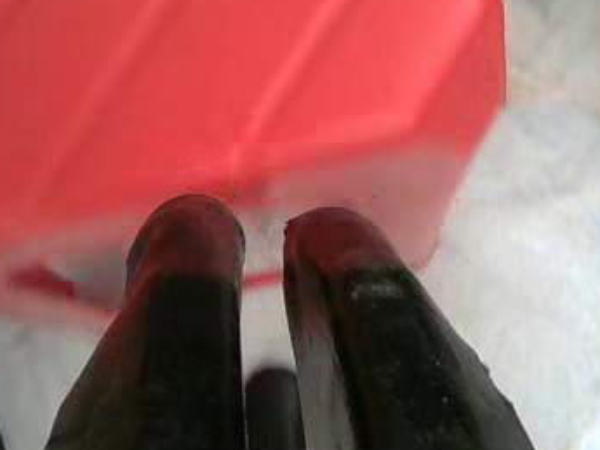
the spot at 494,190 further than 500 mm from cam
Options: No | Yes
Yes
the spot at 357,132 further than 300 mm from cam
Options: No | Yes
No
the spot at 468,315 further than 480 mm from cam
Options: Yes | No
Yes
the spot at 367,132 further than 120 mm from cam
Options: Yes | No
Yes
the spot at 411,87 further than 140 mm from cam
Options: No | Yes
Yes
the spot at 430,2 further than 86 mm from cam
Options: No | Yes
Yes
